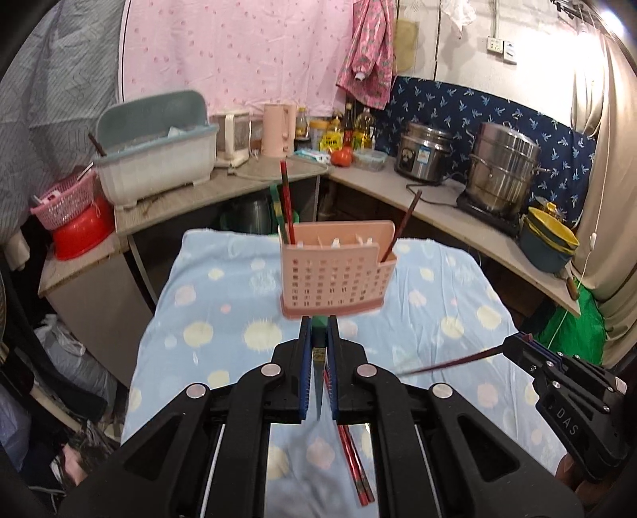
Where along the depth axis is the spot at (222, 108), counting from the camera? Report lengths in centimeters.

About 81.0 centimeters.

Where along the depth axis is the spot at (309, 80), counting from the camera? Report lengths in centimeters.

About 105.1 centimeters.

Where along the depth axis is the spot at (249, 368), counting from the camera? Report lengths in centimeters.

About 31.7 centimeters.

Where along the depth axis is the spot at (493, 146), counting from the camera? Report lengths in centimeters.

About 61.7 centimeters.

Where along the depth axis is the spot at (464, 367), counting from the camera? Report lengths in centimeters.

About 32.9 centimeters.

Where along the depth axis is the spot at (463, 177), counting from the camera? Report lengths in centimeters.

About 109.9 centimeters.

